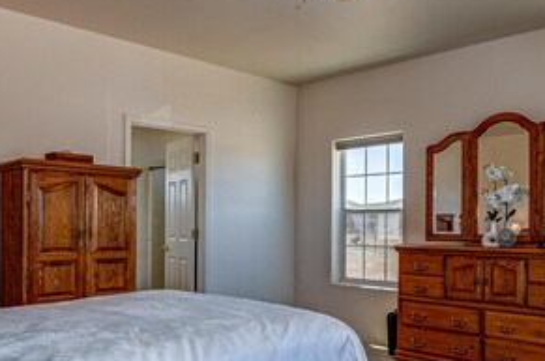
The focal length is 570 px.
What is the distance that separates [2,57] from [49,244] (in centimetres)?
138

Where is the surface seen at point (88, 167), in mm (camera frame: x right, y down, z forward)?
(-1229, -82, 3996)

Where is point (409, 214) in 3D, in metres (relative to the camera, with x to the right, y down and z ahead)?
(1.25, 0.31, 5.03)

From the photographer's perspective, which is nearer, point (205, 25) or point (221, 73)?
point (205, 25)

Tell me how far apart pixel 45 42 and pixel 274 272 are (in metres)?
2.93

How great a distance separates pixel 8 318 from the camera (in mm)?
2421

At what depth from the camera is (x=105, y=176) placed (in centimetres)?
411

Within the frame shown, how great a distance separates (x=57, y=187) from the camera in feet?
12.8

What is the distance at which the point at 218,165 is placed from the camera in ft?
17.7

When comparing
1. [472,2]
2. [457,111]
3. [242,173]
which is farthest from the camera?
[242,173]

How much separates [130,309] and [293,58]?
3.12 meters

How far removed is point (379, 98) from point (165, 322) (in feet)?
12.0

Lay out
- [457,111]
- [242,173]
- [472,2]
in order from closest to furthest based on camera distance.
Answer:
[472,2] → [457,111] → [242,173]

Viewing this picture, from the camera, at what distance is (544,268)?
3.68m

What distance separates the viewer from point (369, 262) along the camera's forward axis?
5396 millimetres

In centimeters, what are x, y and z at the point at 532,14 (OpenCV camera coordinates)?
(183, -117, 389)

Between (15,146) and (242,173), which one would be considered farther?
(242,173)

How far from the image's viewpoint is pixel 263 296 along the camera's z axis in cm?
566

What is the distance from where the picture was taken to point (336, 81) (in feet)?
18.8

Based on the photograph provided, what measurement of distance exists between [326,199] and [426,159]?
3.97 feet

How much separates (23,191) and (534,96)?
3.69 m

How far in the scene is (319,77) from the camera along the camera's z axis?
578cm

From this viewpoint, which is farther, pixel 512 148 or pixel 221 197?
pixel 221 197
